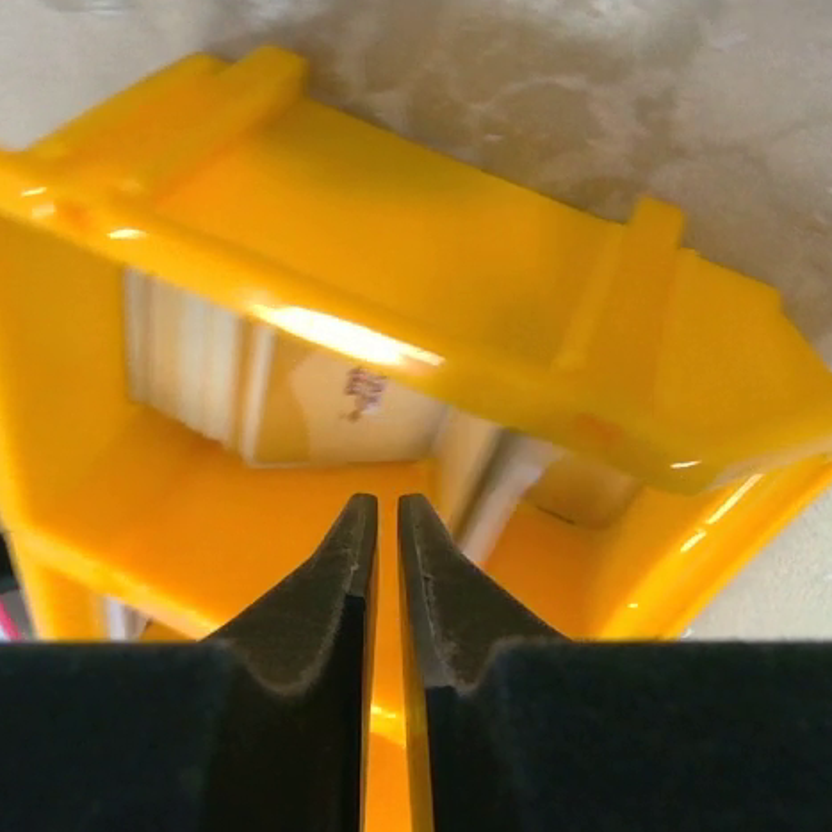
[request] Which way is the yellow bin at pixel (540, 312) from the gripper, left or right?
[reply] Right!
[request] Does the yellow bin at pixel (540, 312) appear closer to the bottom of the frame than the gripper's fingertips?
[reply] No.
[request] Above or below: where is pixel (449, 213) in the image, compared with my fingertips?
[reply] Above.
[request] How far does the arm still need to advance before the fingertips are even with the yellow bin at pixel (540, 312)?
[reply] Roughly 0.021 meters.
